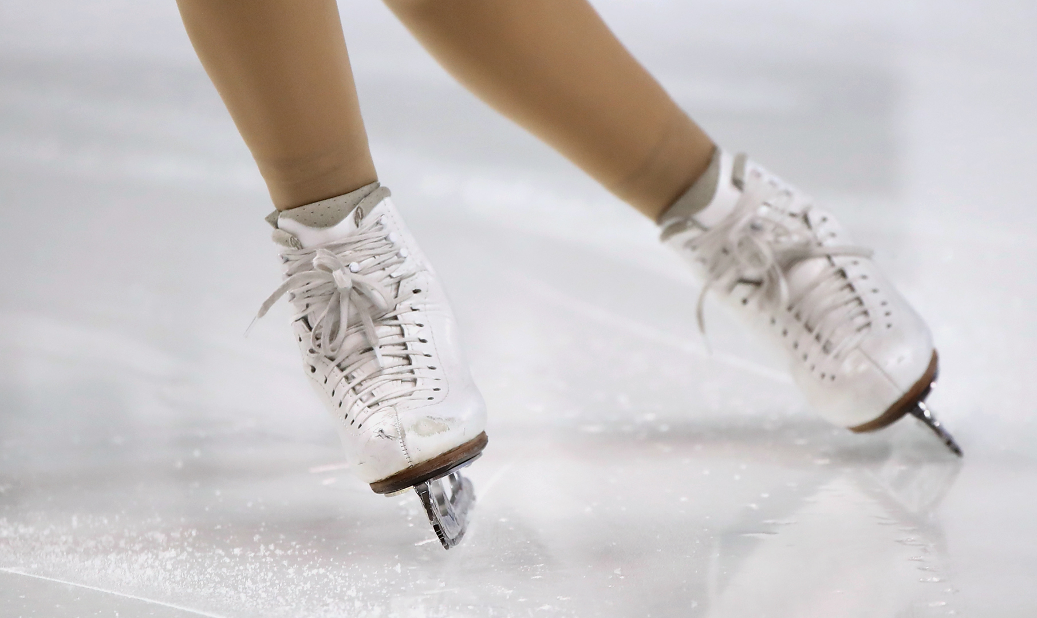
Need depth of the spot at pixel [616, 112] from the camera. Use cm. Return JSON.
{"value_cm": 109.5}

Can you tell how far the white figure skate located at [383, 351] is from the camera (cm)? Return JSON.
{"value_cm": 95.8}

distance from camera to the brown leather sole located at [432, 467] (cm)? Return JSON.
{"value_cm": 90.2}

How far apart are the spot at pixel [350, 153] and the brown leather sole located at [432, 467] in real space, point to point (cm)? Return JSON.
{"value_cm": 24.1}

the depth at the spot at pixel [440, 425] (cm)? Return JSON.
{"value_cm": 91.1}

